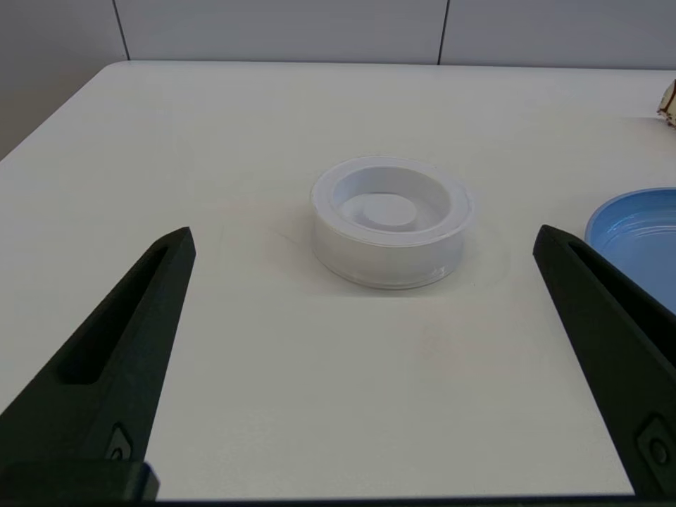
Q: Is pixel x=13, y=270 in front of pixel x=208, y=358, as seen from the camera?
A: no
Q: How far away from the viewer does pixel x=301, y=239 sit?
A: 31.1 cm
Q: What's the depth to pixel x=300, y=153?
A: 40.3 cm
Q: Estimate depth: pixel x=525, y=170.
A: 38.8 cm
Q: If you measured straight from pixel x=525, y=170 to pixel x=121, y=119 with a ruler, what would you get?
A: 38.5 cm
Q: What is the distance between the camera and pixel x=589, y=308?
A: 9.5 cm
